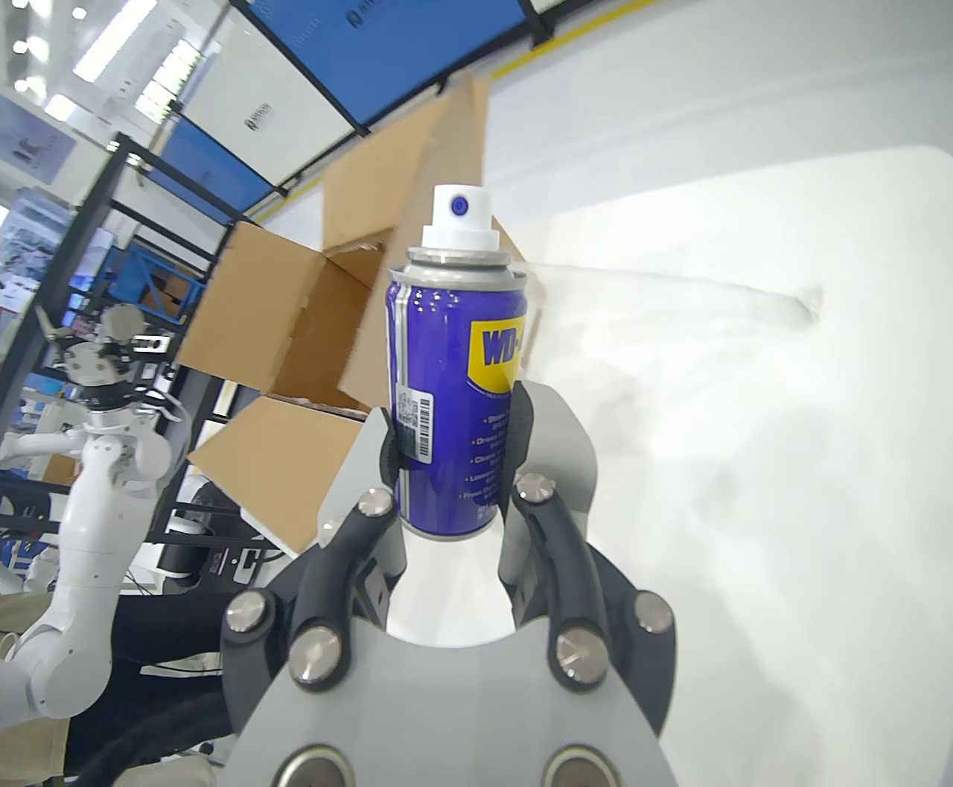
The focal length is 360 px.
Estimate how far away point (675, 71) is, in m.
1.284
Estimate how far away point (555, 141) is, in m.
1.551
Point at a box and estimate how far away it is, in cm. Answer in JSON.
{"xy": [289, 320], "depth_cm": 51.7}
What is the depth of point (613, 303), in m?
0.407
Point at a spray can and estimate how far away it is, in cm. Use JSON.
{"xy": [455, 302], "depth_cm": 9.3}
